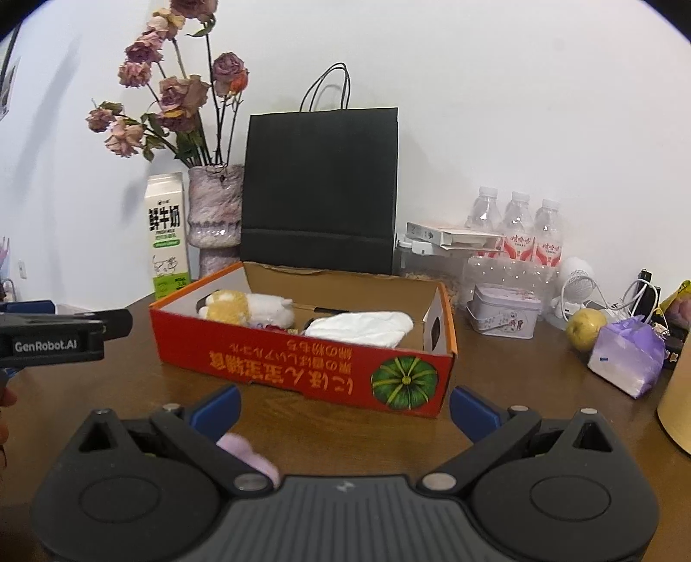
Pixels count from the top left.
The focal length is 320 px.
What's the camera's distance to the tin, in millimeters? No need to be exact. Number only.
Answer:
450
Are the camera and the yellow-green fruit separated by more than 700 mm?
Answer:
no
